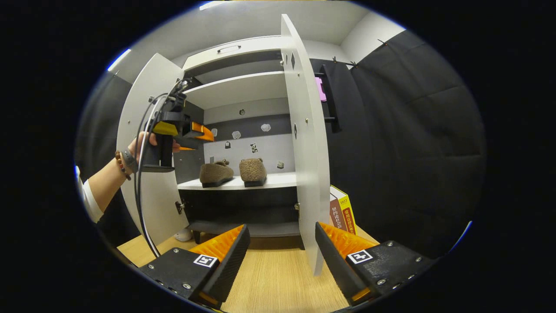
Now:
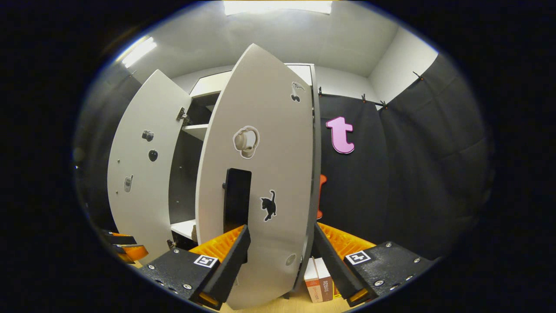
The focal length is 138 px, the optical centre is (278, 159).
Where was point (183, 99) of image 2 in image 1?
[178, 72]
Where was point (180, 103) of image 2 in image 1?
[176, 76]
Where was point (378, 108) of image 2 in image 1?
[349, 67]
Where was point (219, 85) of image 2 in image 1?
[208, 57]
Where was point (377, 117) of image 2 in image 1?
[348, 74]
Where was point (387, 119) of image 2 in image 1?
[358, 75]
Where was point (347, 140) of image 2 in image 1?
[322, 90]
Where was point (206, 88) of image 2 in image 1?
[196, 61]
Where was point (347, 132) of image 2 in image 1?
[321, 85]
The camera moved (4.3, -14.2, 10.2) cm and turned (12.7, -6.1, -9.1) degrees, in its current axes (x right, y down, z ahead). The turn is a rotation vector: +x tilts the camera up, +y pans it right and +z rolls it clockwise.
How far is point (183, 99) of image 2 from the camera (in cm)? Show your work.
Same point in image 1: (178, 72)
Lens distortion: too large to triangulate
Estimated depth ≈ 40.4 cm
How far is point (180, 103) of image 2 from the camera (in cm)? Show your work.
Same point in image 1: (176, 76)
Lens distortion: too large to triangulate
Estimated depth ≈ 39.7 cm
